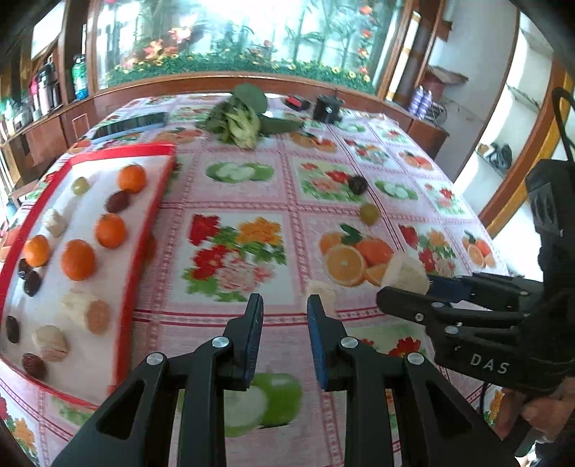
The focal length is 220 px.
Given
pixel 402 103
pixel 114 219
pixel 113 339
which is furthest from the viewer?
pixel 402 103

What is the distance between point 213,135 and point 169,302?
290mm

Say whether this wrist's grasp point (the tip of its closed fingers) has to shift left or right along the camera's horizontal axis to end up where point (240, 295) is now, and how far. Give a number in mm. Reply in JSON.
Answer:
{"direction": "left", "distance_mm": 34}

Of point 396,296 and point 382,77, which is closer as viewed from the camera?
point 396,296

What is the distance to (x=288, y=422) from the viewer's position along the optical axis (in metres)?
0.111

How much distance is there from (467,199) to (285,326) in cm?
149.4

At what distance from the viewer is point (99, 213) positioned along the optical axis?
7.23 inches

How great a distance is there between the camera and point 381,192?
30.1 cm

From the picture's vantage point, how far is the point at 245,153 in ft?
0.975

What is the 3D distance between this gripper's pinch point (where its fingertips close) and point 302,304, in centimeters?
4.5

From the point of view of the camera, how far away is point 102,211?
186 mm

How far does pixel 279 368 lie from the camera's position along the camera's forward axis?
136mm

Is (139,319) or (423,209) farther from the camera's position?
(423,209)

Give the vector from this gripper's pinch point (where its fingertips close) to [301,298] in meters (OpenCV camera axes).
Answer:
(0.014, 0.010, 0.044)

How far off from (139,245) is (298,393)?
0.527ft

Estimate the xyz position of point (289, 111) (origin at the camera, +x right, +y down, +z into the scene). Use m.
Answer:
(0.011, -0.318, 0.468)

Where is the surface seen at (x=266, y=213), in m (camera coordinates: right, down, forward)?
(-0.019, -0.031, 0.227)

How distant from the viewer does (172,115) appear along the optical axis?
376 millimetres

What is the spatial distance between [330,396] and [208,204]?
21.0 cm

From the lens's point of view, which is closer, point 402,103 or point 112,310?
point 112,310

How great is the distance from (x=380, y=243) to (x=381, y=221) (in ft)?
0.130

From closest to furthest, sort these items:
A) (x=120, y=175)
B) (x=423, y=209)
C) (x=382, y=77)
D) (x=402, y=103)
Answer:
(x=120, y=175)
(x=423, y=209)
(x=382, y=77)
(x=402, y=103)

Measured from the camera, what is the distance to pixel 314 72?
100.0 cm

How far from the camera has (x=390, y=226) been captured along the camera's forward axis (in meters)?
0.253

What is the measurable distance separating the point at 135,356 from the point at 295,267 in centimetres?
15.2

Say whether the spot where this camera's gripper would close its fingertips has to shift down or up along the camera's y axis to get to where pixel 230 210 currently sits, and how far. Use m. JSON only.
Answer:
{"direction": "up", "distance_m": 0.068}

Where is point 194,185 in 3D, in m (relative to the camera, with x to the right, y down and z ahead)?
(-0.106, -0.067, 0.238)
